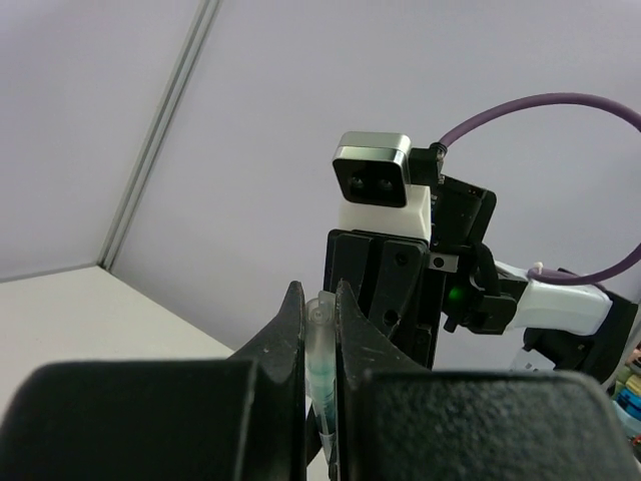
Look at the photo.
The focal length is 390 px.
Which of the surface at column 478, row 17 and the surface at column 605, row 318 is the camera farther from?
=> the surface at column 478, row 17
depth of the surface at column 113, row 180
=> 32.9 in
The surface at column 135, row 298 vs the surface at column 382, row 193: is the first one nearer the camera? Write 1 for yes and 0 for no.
=> 0
How far off is the surface at column 156, row 50 from whoever took this picture?
=> 30.3 in
Need depth of the surface at column 164, row 463 from the camera.
=> 1.2 in
I'm wondering how far the surface at column 156, row 50 is from the surface at column 382, row 193.
=> 29.1 in
